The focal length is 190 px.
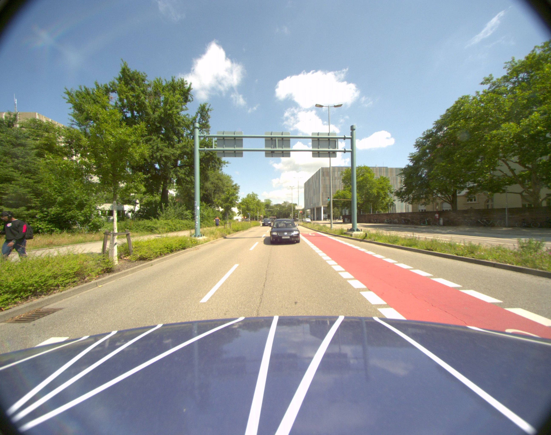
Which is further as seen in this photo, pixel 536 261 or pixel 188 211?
pixel 188 211

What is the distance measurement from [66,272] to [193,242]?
20.4ft

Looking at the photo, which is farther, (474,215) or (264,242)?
(474,215)

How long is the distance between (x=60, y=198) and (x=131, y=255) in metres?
10.4

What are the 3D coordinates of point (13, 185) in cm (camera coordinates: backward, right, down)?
(-1153, -1569, -201)

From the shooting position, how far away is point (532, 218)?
20.4 metres

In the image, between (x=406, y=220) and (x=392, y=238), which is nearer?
(x=392, y=238)

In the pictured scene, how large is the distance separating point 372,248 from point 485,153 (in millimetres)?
19191

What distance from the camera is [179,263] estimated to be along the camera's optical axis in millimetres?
7470

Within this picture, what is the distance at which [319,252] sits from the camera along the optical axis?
8.90 m

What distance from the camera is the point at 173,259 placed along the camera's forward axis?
8.08 meters

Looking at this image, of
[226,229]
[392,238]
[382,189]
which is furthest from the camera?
[382,189]

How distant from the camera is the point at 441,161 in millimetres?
24410

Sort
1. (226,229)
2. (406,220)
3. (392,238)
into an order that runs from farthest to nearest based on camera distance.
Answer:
(406,220) > (226,229) > (392,238)

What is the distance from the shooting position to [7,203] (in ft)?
37.5

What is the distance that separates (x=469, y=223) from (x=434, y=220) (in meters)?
4.88

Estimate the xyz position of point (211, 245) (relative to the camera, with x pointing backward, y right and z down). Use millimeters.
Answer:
(-12393, -4160, 1652)

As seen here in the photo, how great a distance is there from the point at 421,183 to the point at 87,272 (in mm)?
34249

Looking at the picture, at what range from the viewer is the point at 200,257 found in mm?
8778

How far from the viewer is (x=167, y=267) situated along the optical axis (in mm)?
7008

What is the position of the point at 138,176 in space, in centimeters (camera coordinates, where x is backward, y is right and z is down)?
(-688, -491, -154)

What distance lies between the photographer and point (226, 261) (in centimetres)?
763

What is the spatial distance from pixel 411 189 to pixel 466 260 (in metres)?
29.5
